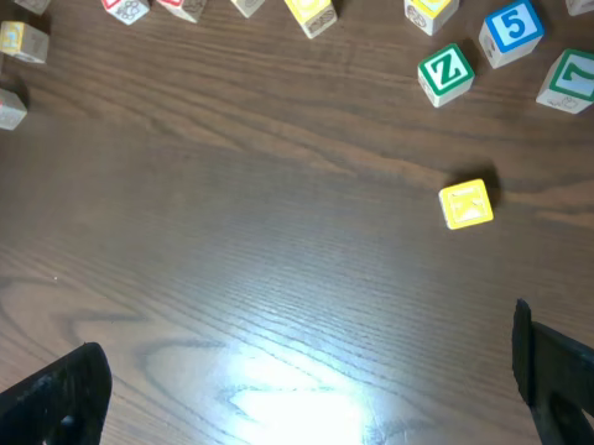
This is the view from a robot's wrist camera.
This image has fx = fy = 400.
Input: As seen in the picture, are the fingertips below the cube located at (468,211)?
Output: yes
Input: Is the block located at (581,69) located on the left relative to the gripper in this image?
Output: no
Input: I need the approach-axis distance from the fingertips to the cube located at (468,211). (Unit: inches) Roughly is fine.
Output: 8 in
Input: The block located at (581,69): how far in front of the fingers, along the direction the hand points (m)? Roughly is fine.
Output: 0.21 m
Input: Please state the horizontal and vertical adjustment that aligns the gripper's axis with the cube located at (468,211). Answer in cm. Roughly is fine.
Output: 12 cm right, then 4 cm down
